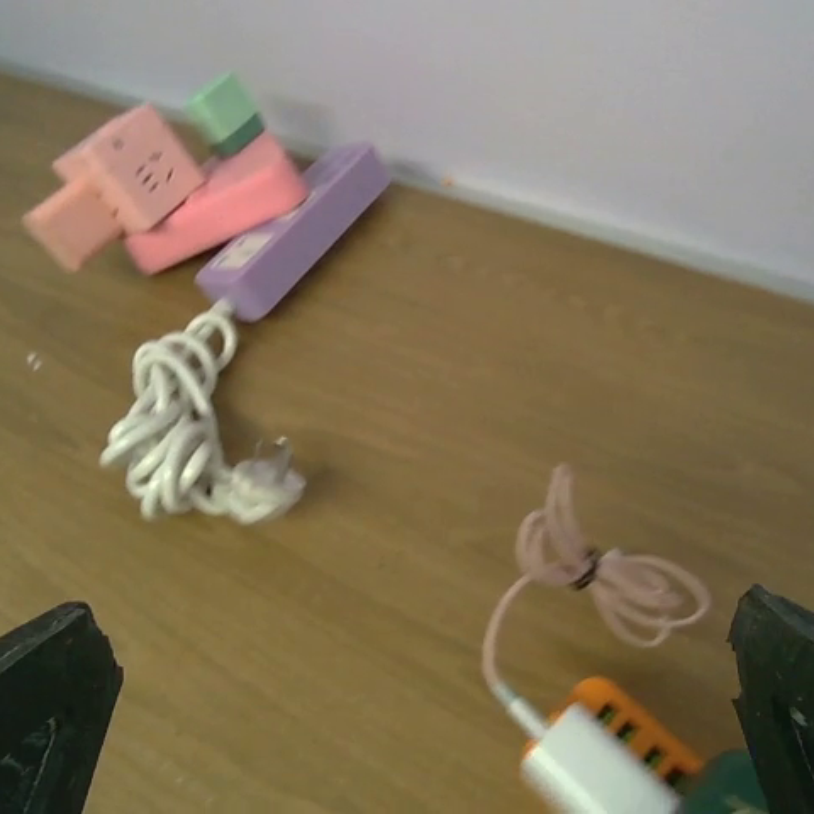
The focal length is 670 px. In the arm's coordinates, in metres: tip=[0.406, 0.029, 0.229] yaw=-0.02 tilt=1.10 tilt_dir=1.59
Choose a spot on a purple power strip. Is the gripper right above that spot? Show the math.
Purple power strip: pixel (253, 272)
Going straight down, the gripper lands at: (465, 804)
Gap right in the picture ≈ -0.117 m
Gap up in the picture ≈ 0.280 m
Picture right, in the arm's axes = (cos(yaw), sin(yaw)) = (cos(-0.02), sin(-0.02)) = (1.000, -0.020)
Picture up, in the arm's axes = (-sin(yaw), cos(yaw)) = (0.020, 1.000)
Move = gap right × picture right + gap up × picture up = -0.117 × (1.000, -0.020) + 0.280 × (0.020, 1.000) = (-0.111, 0.282) m
Target = tip + move = (0.406, 0.029) + (-0.111, 0.282) = (0.295, 0.311) m
Length of the move = √((-0.111)² + 0.282²) = 0.303 m
Lined up (within 0.02 m)? 0.303 ≥ 0.02, so no
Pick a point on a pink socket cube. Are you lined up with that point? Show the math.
Pink socket cube: pixel (136, 161)
Going straight down, the gripper lands at: (465, 804)
Gap right in the picture ≈ -0.191 m
Gap up in the picture ≈ 0.345 m
Picture right, in the arm's axes = (cos(yaw), sin(yaw)) = (cos(-0.02), sin(-0.02)) = (1.000, -0.020)
Picture up, in the arm's axes = (-sin(yaw), cos(yaw)) = (0.020, 1.000)
Move = gap right × picture right + gap up × picture up = -0.191 × (1.000, -0.020) + 0.345 × (0.020, 1.000) = (-0.184, 0.349) m
Target = tip + move = (0.406, 0.029) + (-0.184, 0.349) = (0.222, 0.378) m
Length of the move = √((-0.184)² + 0.349²) = 0.395 m
Lined up (within 0.02 m)? 0.395 ≥ 0.02, so no
